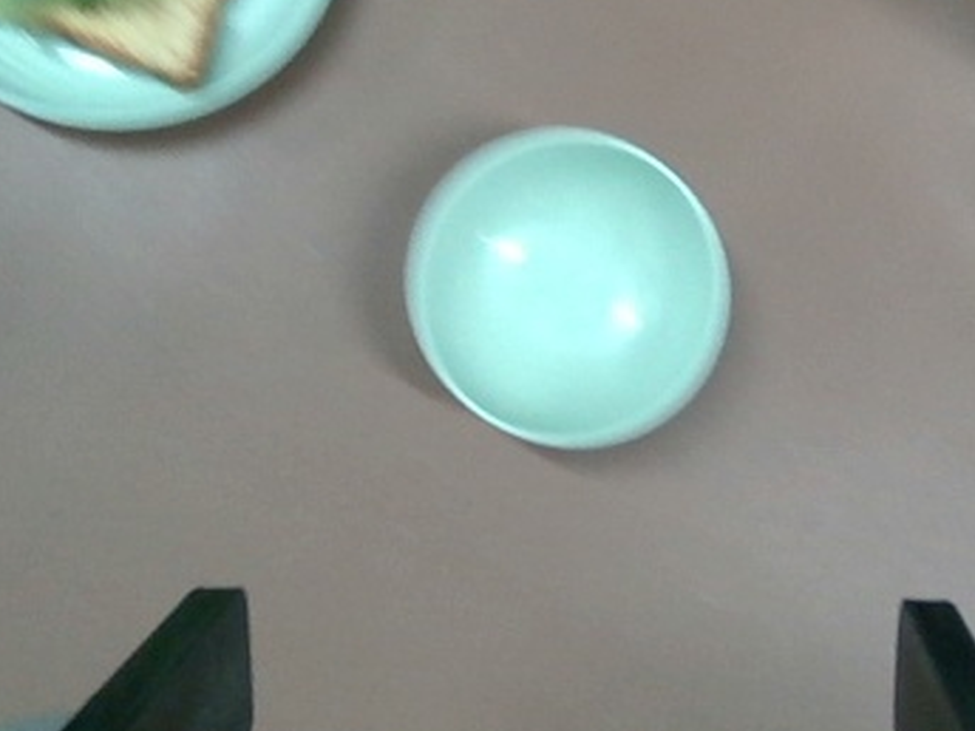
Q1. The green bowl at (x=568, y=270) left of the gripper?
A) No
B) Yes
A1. B

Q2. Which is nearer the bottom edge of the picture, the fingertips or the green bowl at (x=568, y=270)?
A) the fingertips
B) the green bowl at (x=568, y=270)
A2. A

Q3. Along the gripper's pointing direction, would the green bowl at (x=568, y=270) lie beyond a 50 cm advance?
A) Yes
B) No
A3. B

